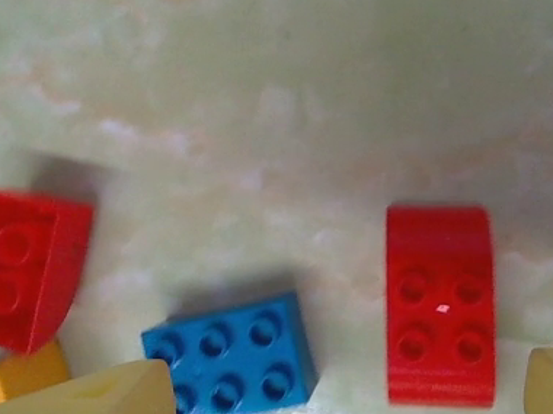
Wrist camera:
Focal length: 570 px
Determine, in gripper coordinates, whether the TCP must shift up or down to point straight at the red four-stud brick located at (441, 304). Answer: down
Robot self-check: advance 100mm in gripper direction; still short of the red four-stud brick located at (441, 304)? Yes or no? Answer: no
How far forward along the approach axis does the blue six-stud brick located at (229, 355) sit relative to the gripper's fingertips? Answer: 63mm
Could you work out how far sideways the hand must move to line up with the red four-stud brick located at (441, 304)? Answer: right 28mm
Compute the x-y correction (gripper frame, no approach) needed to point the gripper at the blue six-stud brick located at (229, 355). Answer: left 35mm / down 55mm
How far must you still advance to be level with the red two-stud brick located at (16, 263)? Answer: 82mm
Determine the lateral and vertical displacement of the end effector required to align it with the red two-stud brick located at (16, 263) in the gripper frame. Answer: left 105mm / down 35mm
